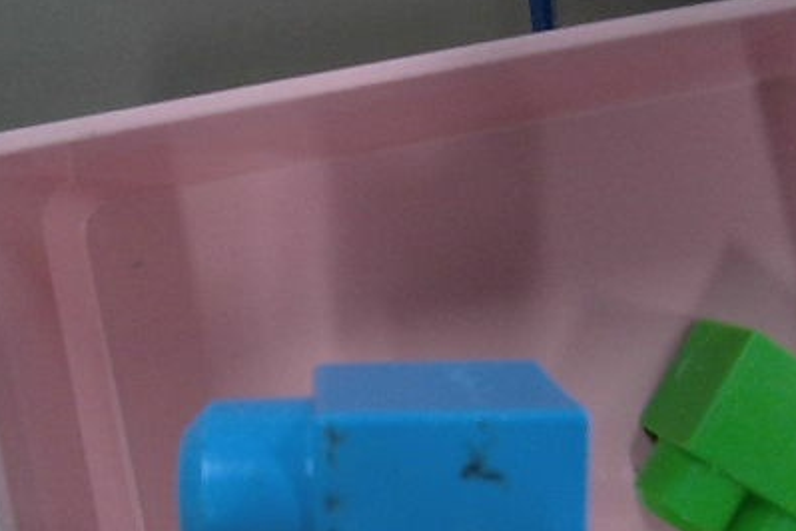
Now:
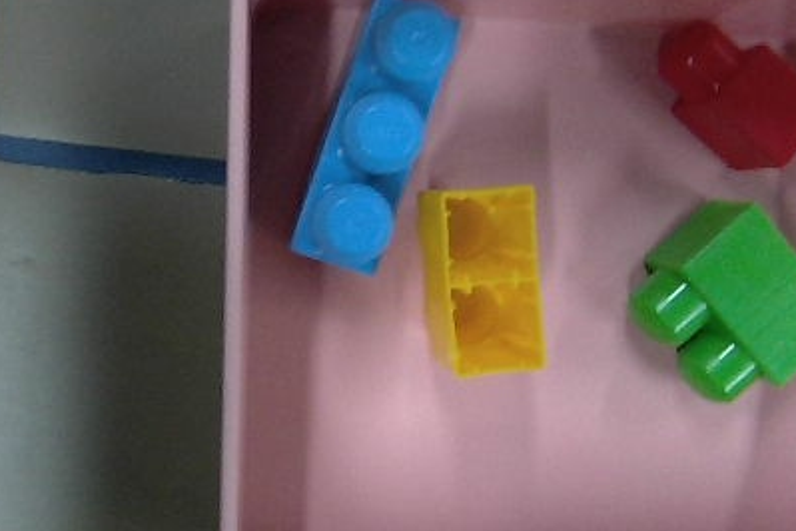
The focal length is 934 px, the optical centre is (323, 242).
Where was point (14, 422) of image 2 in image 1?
out of view
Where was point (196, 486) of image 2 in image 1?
out of view
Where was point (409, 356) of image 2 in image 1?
out of view
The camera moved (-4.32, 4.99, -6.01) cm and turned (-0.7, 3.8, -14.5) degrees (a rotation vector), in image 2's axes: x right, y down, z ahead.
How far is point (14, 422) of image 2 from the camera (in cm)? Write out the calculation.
Same point in image 1: out of view, so can't triangulate
Depth by eye ≈ 35.1 cm
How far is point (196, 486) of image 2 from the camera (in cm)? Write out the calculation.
Same point in image 1: out of view, so can't triangulate
Depth by eye ≈ 36.3 cm
